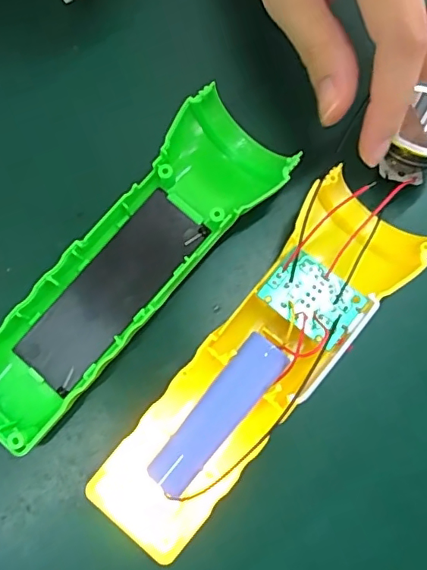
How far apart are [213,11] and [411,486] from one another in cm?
23.6

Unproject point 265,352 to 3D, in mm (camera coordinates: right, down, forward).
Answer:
(19, 25, 186)

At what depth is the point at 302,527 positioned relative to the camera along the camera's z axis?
206mm

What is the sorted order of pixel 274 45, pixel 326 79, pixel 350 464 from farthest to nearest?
pixel 274 45 > pixel 350 464 > pixel 326 79

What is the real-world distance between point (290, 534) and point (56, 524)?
95 millimetres

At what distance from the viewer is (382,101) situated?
0.178m

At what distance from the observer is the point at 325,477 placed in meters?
0.213

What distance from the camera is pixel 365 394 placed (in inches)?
8.94

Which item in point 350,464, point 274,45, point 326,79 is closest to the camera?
point 326,79

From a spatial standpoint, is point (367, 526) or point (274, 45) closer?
point (367, 526)

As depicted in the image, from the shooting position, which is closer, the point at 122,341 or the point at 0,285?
the point at 122,341

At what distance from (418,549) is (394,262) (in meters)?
0.117

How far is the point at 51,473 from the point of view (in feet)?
0.681

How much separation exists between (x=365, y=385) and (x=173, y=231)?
0.709ft

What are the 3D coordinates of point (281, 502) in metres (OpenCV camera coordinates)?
(0.028, 0.089, 0.208)

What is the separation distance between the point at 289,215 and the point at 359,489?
0.395 ft

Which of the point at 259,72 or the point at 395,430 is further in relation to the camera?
the point at 259,72

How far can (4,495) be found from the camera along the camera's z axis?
0.205m

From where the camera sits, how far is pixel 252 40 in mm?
251

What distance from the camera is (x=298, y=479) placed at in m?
0.211

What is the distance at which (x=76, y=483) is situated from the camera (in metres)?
0.207

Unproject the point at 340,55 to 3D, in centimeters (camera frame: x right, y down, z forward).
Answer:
(4.6, -8.2, 18.5)

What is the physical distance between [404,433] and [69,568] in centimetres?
14.9
